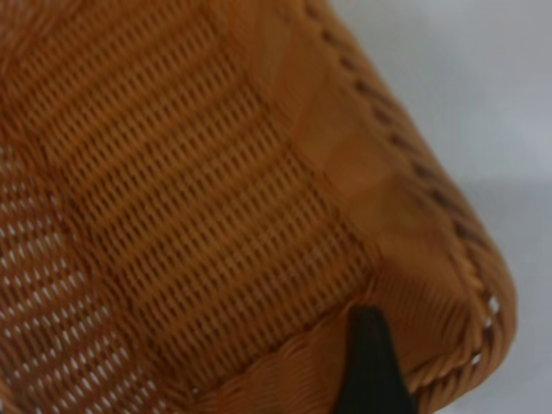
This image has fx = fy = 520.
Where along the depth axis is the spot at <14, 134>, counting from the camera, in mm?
Maybe 293 millimetres.

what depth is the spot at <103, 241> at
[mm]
Looks like 285 millimetres.

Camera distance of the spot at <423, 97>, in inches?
Roughly 10.9 inches.

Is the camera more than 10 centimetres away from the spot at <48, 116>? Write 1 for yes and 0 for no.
1

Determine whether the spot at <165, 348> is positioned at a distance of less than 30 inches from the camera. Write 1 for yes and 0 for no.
1

